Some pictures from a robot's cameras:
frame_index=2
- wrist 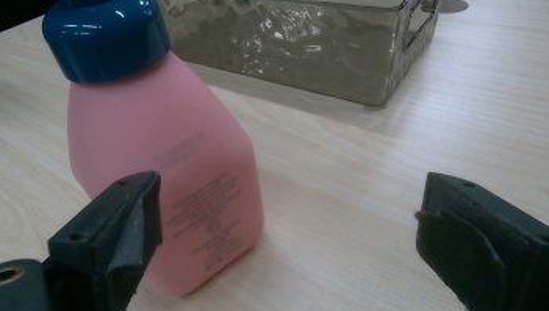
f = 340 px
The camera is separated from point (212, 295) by 0.17 m.
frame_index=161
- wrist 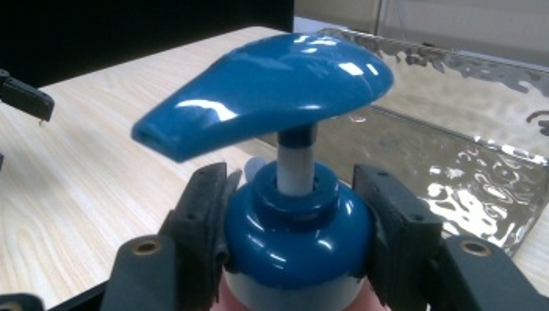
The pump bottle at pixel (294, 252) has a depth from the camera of 0.06 m.
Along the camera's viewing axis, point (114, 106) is 0.42 m out.
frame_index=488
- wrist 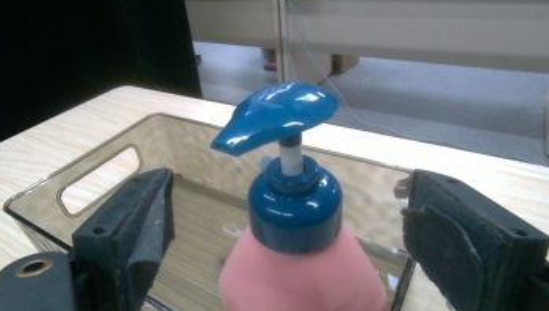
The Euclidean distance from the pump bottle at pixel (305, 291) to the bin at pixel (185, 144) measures 0.24 m.
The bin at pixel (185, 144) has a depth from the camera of 0.34 m.
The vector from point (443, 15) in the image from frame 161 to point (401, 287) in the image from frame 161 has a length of 1.70 m.
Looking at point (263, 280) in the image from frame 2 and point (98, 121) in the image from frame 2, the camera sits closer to point (98, 121) in the image from frame 2.
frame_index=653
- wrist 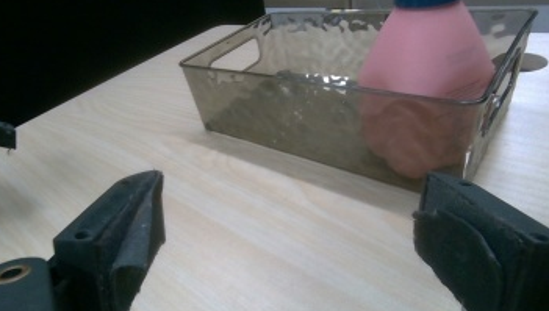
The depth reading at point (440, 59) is 0.20 m.
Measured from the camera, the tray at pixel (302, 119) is 0.27 m away.
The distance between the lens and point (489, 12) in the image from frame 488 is 1.23 m.
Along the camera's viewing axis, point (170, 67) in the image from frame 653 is 0.57 m out.
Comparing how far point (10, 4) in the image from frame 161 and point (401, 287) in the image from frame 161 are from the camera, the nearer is point (401, 287) in the image from frame 161.
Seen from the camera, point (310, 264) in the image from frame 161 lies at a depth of 0.06 m.
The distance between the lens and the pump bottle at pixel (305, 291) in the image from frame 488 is 0.13 m.
